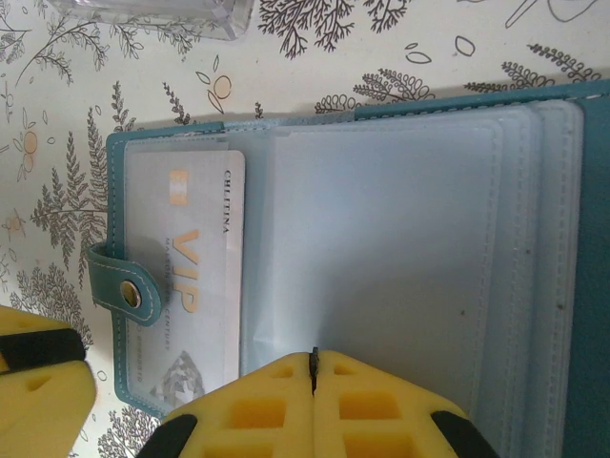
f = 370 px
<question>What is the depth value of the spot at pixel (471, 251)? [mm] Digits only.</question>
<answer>75</answer>
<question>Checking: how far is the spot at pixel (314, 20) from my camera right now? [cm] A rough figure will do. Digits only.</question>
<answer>10</answer>
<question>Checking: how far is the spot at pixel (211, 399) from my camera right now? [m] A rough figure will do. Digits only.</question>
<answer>0.07</answer>
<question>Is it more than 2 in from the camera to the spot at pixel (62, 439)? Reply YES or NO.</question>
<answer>YES</answer>
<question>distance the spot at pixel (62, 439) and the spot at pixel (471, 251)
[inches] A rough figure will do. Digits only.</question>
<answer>5</answer>
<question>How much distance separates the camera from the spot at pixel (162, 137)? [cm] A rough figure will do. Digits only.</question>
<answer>13</answer>
